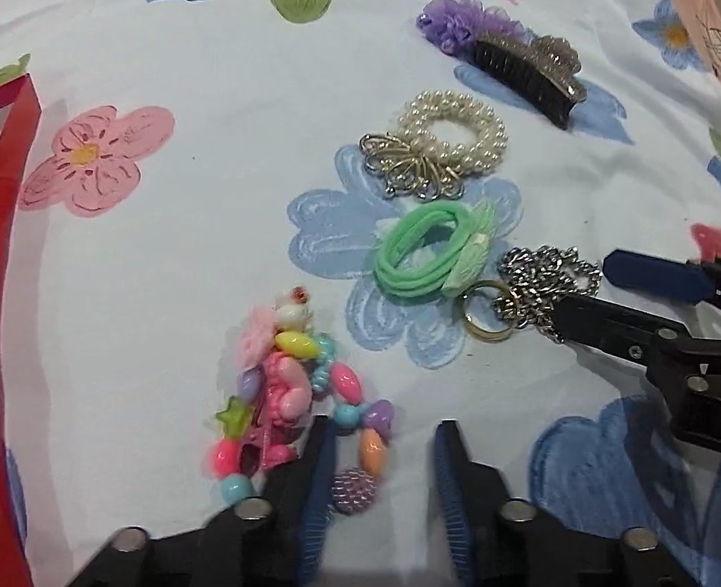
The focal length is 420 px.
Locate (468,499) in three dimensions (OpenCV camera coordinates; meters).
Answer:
(0.022, 0.042, 0.077)

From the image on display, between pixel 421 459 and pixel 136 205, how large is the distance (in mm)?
144

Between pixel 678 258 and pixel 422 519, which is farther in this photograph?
pixel 678 258

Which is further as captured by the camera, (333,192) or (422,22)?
(422,22)

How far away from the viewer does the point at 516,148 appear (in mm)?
210

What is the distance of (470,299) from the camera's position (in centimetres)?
15.6

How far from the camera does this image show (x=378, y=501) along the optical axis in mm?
108

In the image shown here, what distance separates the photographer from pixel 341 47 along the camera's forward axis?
233 millimetres

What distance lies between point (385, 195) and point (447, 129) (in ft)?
0.207

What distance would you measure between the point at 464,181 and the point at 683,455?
0.516 ft

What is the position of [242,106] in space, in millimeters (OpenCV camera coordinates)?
(-59, -94, 189)

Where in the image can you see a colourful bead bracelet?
(295, 395)

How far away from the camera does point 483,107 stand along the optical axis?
0.210 meters

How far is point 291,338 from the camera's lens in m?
0.118

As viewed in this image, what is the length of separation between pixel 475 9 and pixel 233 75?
19.7 cm

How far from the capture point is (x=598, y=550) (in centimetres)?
5.6

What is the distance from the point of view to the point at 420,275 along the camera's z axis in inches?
5.79
